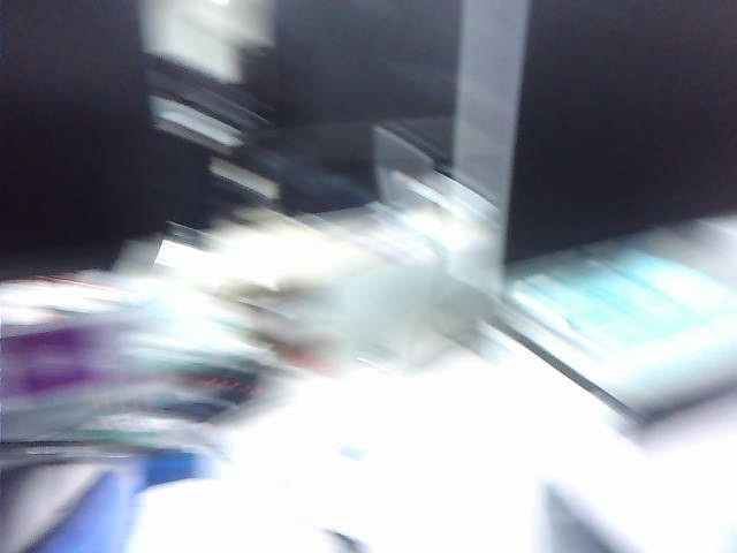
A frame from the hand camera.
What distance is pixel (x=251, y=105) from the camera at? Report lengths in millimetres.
about 690 millimetres
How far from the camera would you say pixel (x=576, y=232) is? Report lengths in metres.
about 0.534 metres
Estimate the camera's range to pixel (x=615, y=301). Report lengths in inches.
about 25.7 inches
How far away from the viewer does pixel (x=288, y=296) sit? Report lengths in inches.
about 27.0 inches
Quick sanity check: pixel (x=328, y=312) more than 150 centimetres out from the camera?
no
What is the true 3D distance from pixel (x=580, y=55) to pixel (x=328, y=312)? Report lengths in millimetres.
about 389 millimetres
